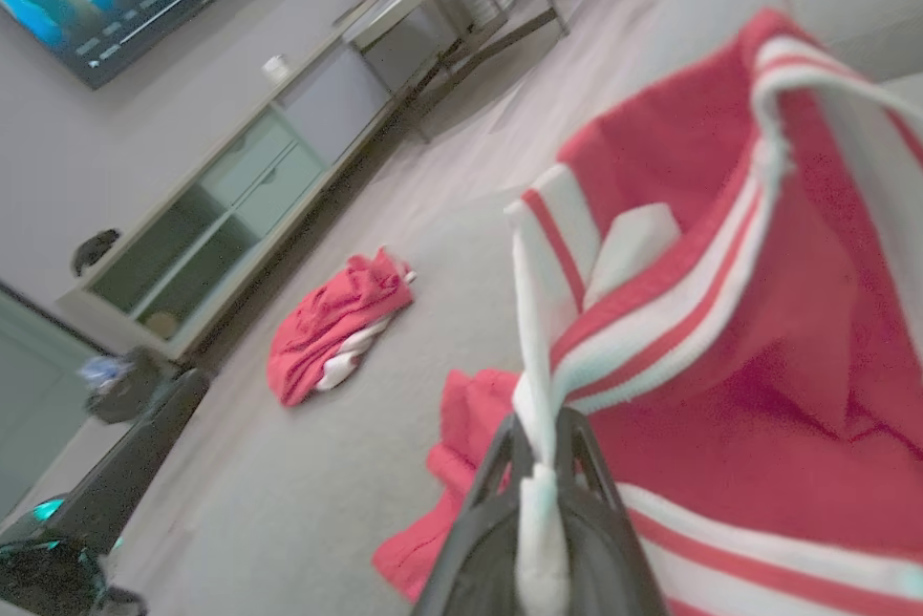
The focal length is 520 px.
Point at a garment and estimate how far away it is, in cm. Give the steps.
Position in the image: (348, 309)
Edge pixels: (275, 393), (396, 259)
Apparent size = √((396 - 275)² + (393 - 259)²) = 181 px
Actual size ≈ 16.4 cm
Depth = focal length · actual size / apparent size = 520 · 16.4 / 181 = 47.1 cm
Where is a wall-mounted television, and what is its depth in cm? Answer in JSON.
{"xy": [97, 12], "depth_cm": 177.4}
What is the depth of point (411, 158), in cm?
220.3
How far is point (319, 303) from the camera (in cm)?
47.1
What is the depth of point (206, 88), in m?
2.12
